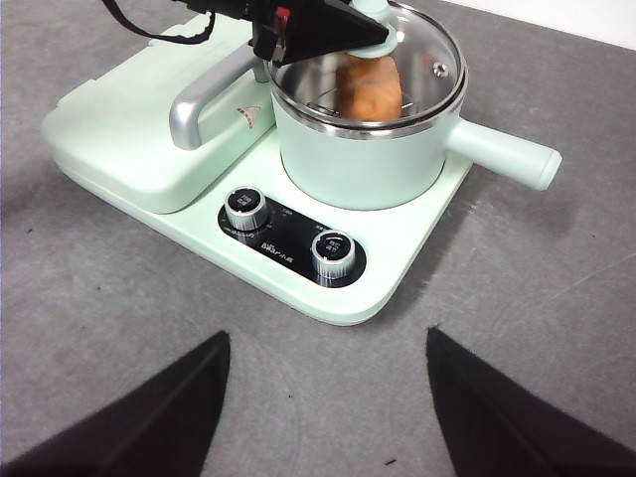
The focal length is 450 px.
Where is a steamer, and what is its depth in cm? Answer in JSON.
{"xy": [363, 150], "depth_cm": 32.6}
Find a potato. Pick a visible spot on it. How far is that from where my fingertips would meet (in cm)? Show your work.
Where the fingertips would meet: pixel (329, 344), depth: about 12.3 cm
Potato: pixel (369, 90), depth: about 34.9 cm
Forward = object depth - fingertip depth = 34.9 - 12.3 = 22.6 cm
Right of the fingertips: about 3.3 cm
Down from the fingertips: about -14.3 cm
Straight-line distance = sqrt(forward^2 + right^2 + down^2) = sqrt(22.6^2 + 3.3^2 + (-14.3)^2) = 26.9 cm
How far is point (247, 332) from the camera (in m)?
0.374
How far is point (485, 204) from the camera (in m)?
0.453
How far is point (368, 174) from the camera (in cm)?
34.5
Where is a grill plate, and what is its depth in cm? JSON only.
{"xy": [129, 129], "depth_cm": 39.5}
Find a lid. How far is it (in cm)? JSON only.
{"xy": [432, 60], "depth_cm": 36.2}
